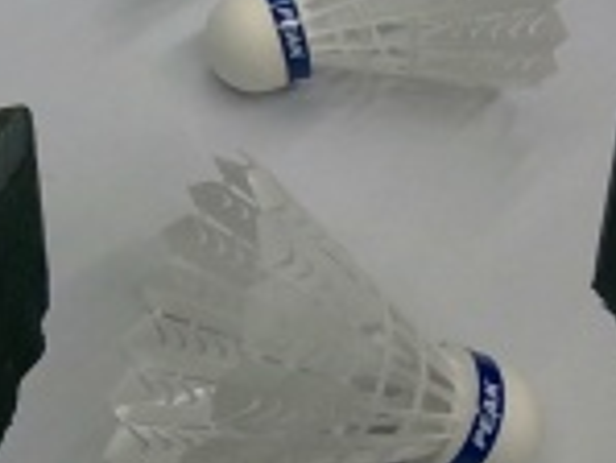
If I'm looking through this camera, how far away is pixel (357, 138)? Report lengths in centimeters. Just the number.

23

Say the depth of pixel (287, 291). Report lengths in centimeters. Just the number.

14

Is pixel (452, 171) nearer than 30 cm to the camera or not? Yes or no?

yes

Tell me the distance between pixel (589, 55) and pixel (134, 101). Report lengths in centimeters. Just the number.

14

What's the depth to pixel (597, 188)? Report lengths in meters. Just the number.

0.24

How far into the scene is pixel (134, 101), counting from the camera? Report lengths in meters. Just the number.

0.22

